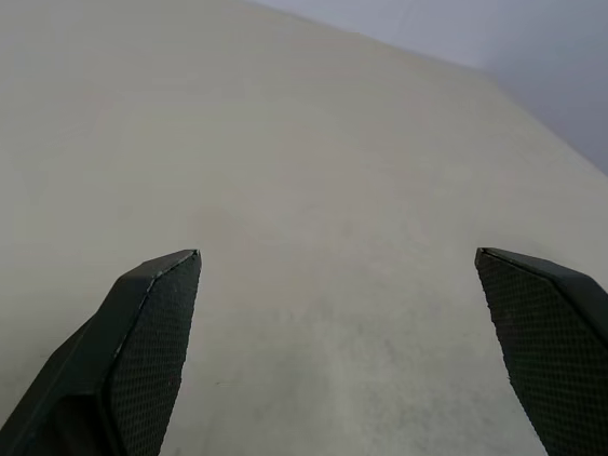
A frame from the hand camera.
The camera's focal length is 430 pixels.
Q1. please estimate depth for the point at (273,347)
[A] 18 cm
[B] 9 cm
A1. A

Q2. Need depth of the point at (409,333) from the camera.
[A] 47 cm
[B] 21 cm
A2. B

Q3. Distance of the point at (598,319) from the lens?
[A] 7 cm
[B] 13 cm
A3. A

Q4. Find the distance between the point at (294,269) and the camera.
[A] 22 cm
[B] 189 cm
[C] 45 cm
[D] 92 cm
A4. A

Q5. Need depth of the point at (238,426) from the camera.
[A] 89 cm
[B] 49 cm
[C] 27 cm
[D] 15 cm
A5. D

